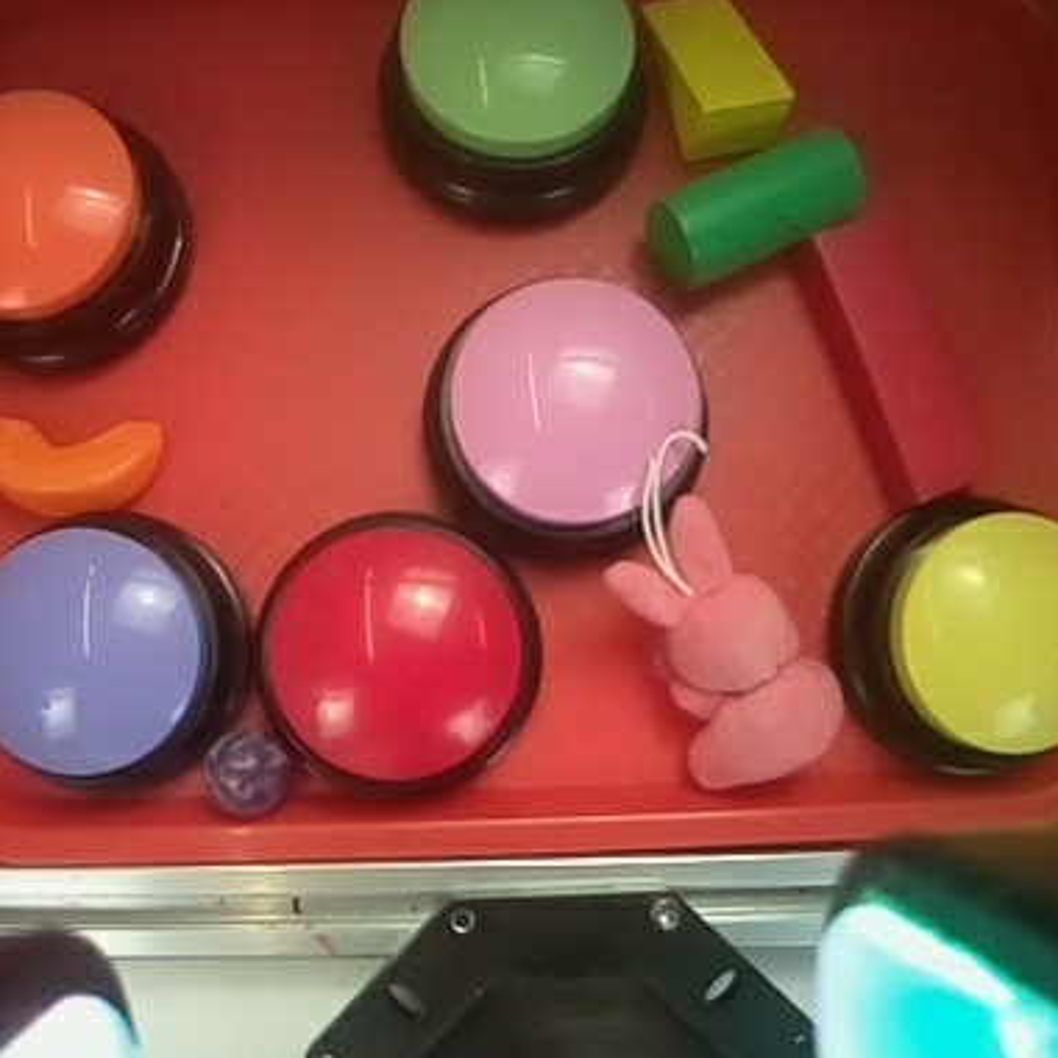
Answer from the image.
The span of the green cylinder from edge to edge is 1.1 inches.
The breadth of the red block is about 1.3 inches.
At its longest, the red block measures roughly 3.6 inches.
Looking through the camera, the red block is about 11.0 inches away.
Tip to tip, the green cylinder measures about 2.7 inches.
